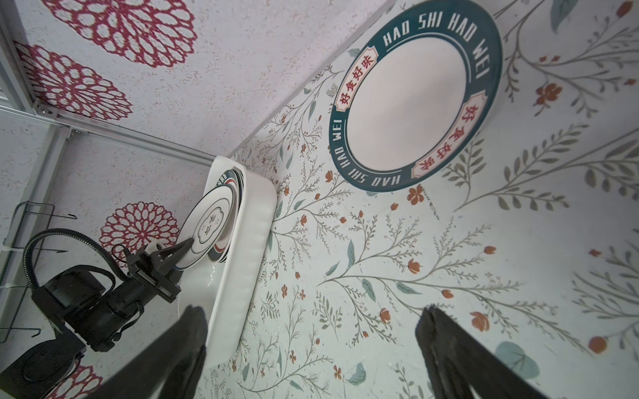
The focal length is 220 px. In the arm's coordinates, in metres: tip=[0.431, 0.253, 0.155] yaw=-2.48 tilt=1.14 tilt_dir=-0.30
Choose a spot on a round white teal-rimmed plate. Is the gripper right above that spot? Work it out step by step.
Round white teal-rimmed plate: at (416, 96)
Going straight down, the gripper lands at: (448, 305)
Error right in the picture ≈ 0.011 m (as if seen from straight overhead; perspective puts the point's pixel left of the landing spot)
Error up in the picture ≈ 0.177 m
Picture right, in the arm's axes = (cos(yaw), sin(yaw)) = (cos(-2.48), sin(-2.48)) = (-0.789, -0.614)
Picture up, in the arm's axes = (-sin(yaw), cos(yaw)) = (0.614, -0.789)
Move = error right * picture right + error up * picture up = 0.011 * (-0.789, -0.614) + 0.177 * (0.614, -0.789) = (0.100, -0.146) m
Target = tip + move = (0.431, 0.253) + (0.100, -0.146) = (0.531, 0.107) m
Length of the move = sqrt(0.100^2 + (-0.146)^2) = 0.177 m
Lined up (within 0.02 m)? 0.177 >= 0.02, so no
